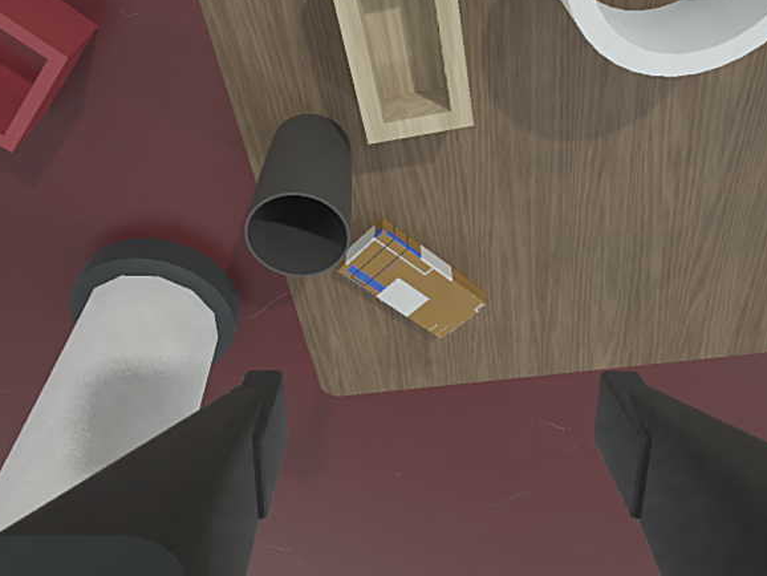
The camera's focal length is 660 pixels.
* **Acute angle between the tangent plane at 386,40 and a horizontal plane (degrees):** 0
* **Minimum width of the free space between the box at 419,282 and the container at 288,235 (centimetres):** 3.3
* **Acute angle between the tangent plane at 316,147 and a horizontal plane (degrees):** 88
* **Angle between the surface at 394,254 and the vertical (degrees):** 90
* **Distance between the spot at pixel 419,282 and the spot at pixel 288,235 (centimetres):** 9.1
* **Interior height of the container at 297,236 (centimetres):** 6.7
